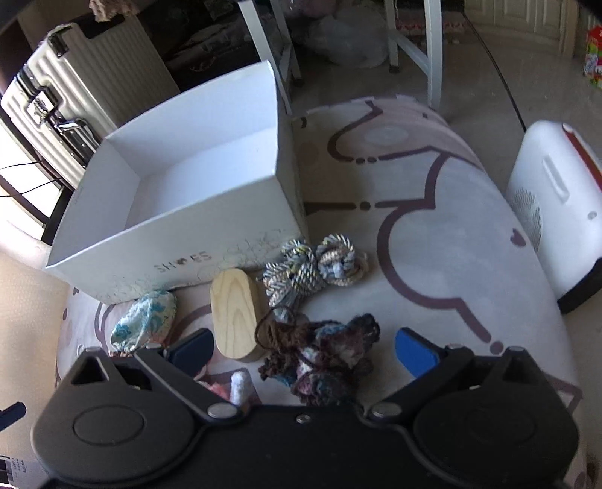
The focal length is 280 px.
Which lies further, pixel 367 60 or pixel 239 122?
pixel 367 60

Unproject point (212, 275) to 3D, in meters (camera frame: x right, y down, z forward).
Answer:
(-0.098, 0.015, 0.279)

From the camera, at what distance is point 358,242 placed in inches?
10.85

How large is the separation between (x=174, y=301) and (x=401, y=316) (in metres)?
0.23

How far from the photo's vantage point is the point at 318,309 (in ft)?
0.82

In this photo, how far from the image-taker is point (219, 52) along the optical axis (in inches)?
23.09

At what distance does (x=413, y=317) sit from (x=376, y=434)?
0.20m

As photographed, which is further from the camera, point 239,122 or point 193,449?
point 239,122

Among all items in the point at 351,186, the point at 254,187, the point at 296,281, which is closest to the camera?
the point at 254,187

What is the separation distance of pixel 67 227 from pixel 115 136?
0.18 meters

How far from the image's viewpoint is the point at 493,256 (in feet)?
0.77

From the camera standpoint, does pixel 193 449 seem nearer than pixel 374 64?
Yes

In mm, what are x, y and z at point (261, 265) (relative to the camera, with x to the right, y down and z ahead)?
(-44, 5, 273)

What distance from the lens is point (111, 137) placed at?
0.35 metres

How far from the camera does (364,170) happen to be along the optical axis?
32.2 cm

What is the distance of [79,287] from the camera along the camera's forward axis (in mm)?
265

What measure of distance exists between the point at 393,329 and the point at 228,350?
144mm

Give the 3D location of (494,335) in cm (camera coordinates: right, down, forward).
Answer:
(16.4, 6.5, 19.9)

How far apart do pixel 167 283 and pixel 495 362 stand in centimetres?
30.1

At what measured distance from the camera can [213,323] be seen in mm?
268

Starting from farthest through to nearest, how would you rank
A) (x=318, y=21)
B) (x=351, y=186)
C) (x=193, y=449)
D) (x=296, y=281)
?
(x=318, y=21) → (x=351, y=186) → (x=296, y=281) → (x=193, y=449)

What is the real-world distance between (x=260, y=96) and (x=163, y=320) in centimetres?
32.9

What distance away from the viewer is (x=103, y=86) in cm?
32.8
